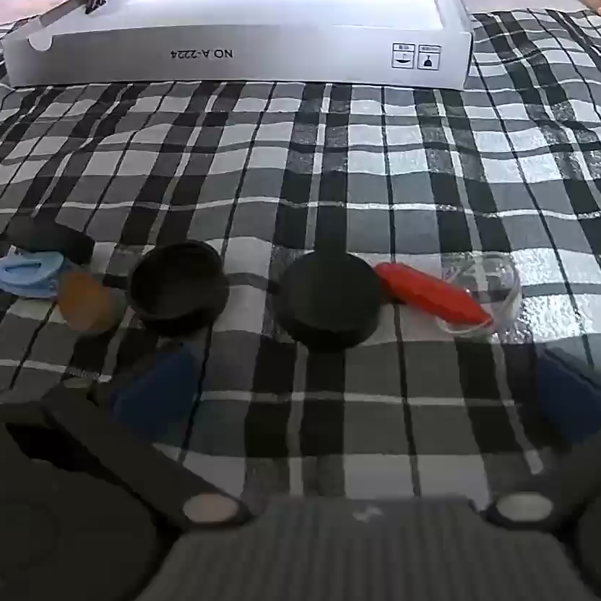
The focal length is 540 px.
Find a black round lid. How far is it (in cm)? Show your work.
Pixel: (329, 300)
Edge pixels: (279, 286), (379, 315)
Span in pixels = sqrt((379 - 279)^2 + (315 - 286)^2) = 104 px
Real span: about 3.3 cm
Depth = focal length * real span / span in pixels = 540 * 3.3 / 104 = 17.1 cm
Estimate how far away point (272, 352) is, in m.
0.156
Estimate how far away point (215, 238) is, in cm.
19.1
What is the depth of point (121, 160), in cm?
22.9
